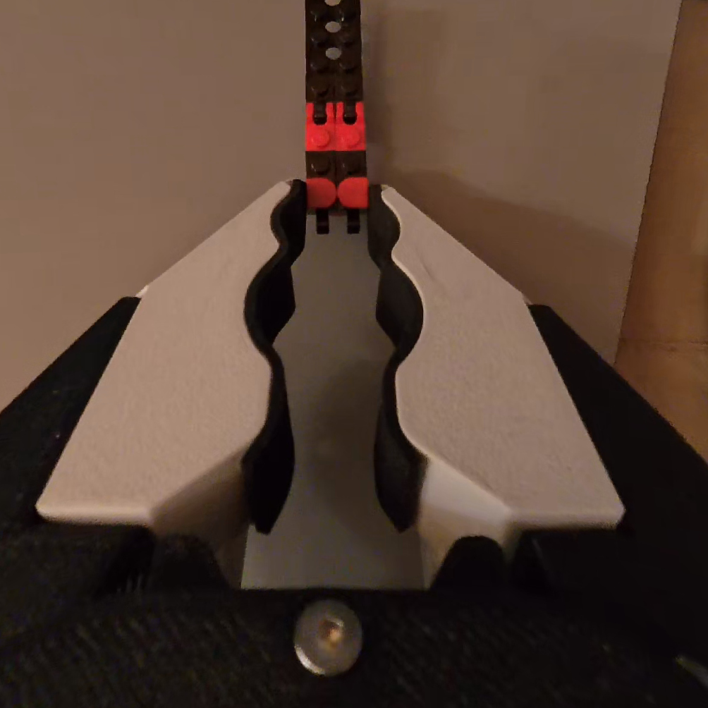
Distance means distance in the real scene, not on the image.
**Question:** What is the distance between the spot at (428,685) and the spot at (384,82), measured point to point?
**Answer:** 16.3 centimeters

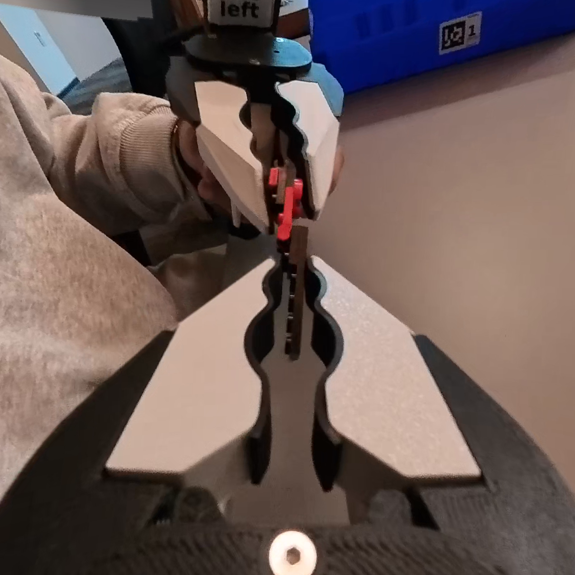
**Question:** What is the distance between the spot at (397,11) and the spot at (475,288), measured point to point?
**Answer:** 31.0 centimeters

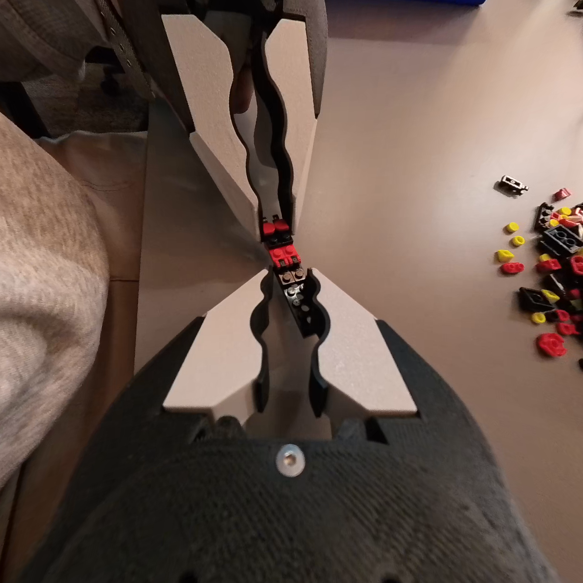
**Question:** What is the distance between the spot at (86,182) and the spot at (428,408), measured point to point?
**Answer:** 27.6 centimeters

